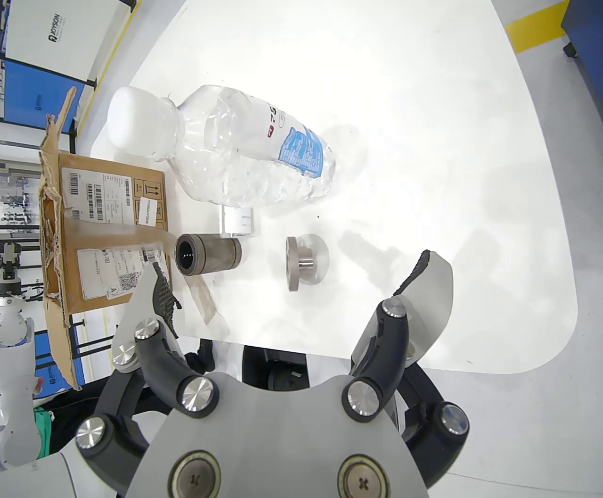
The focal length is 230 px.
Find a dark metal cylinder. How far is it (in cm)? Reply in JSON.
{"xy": [199, 253], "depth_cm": 26.3}
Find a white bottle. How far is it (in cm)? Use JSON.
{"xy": [233, 149], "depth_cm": 13.8}
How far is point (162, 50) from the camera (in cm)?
41.8
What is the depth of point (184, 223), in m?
0.409
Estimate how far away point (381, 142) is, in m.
0.197
